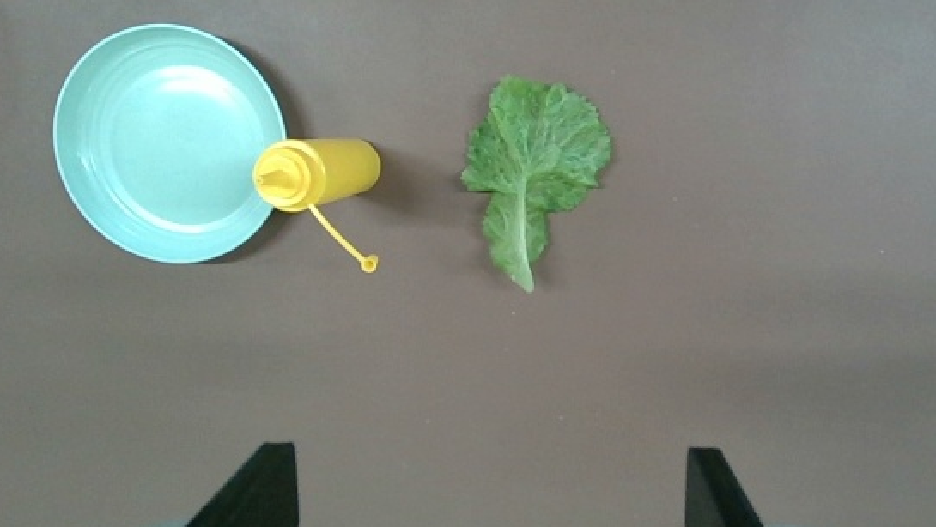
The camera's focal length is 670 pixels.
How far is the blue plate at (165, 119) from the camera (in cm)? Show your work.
True size ≈ 19.6 cm
Edge pixels: (144, 256), (188, 29)
Size in the image = sqrt((188 - 144)^2 + (256 - 29)^2) = 231 px
Depth = focal length * true size / size in the image = 670 * 19.6 / 231 = 56.8 cm
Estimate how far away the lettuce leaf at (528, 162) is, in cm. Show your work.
True size ≈ 13.9 cm
Edge pixels: (484, 234), (573, 93)
Size in the image = sqrt((573 - 484)^2 + (234 - 93)^2) = 167 px
Depth = focal length * true size / size in the image = 670 * 13.9 / 167 = 55.8 cm
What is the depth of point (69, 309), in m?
0.599
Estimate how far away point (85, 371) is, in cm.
60.7
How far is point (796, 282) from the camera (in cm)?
57.5
